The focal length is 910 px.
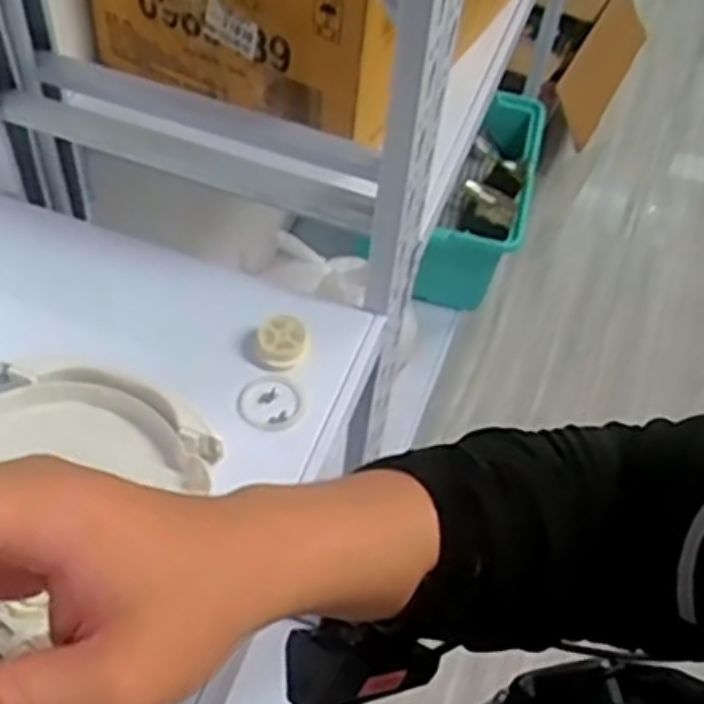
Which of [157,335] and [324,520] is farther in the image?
[157,335]

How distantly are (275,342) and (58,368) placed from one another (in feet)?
0.59

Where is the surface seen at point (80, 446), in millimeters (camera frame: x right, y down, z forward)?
(-219, 76, 734)

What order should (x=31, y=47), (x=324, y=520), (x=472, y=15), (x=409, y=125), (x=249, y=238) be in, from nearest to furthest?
(x=324, y=520) → (x=409, y=125) → (x=31, y=47) → (x=472, y=15) → (x=249, y=238)

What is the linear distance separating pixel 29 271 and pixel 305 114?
0.31 meters

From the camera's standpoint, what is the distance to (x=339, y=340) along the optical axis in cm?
84.3

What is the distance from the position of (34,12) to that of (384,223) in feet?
1.20

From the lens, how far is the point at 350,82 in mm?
872

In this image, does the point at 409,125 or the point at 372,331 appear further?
the point at 372,331

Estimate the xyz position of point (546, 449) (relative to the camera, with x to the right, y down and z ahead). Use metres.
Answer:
(0.086, 0.044, 0.404)

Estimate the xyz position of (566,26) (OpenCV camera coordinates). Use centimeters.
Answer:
(60.6, -91.8, 258.5)

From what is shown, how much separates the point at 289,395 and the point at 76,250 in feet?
0.88

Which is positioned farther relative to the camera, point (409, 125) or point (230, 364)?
point (230, 364)

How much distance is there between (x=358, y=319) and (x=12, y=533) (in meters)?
0.61

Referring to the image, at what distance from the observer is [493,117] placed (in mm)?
2051

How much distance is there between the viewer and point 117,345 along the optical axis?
2.874 ft

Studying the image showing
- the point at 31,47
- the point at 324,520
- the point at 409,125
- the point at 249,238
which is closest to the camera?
the point at 324,520

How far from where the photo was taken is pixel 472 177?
1990 mm

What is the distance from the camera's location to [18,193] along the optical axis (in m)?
0.89

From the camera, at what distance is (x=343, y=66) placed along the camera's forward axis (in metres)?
0.86

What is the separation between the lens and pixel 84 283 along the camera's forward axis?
86.6cm

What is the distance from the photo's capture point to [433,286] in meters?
1.93

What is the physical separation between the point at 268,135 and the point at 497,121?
1335 millimetres
